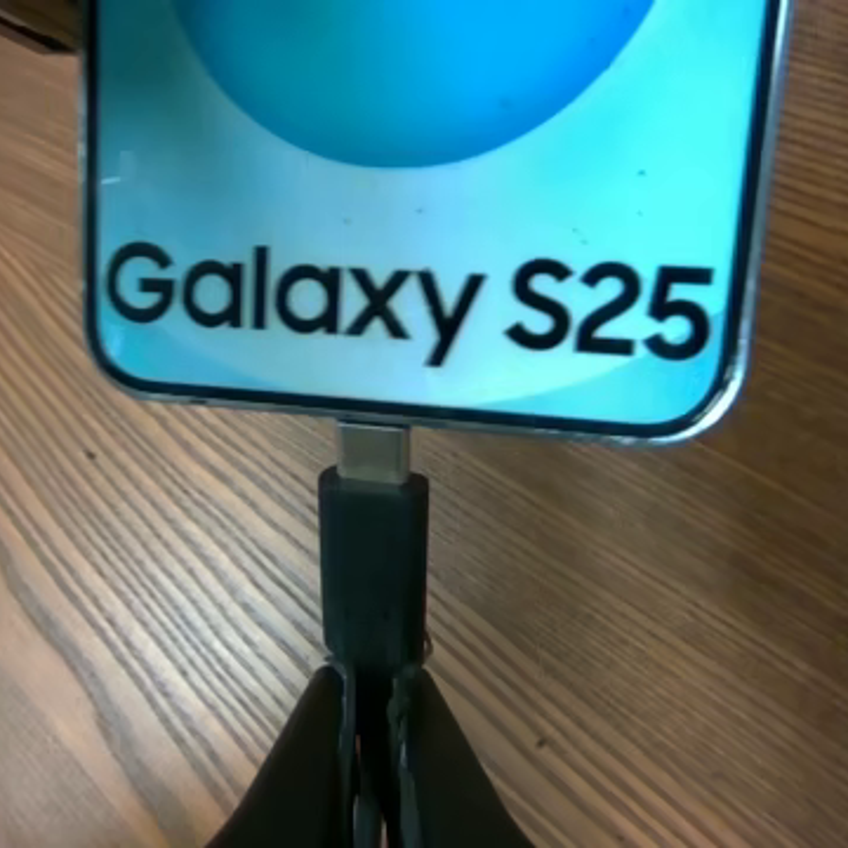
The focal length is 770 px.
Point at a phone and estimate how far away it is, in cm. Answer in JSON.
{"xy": [427, 189], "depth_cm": 7.6}
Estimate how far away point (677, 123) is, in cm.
7.0
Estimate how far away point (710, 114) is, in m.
0.07
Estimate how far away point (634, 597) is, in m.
0.20
